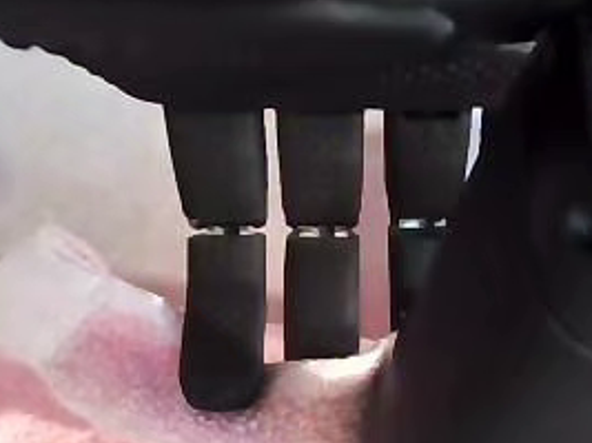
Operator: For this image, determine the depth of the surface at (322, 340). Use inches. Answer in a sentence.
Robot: The surface at (322, 340) has a depth from the camera of 5.8 in.
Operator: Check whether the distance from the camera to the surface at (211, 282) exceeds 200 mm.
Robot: no
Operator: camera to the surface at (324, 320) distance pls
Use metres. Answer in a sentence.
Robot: In this image, the depth of the surface at (324, 320) is roughly 0.147 m.
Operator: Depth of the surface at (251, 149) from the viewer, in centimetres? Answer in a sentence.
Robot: The camera is separated from the surface at (251, 149) by 13.7 cm.
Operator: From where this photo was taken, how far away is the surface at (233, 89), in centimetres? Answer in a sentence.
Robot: The estimated depth of the surface at (233, 89) from the camera is 7.9 cm.
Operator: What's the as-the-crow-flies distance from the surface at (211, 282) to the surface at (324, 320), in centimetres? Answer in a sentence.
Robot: The estimated distance from the surface at (324, 320) to the surface at (211, 282) is 2.6 cm.
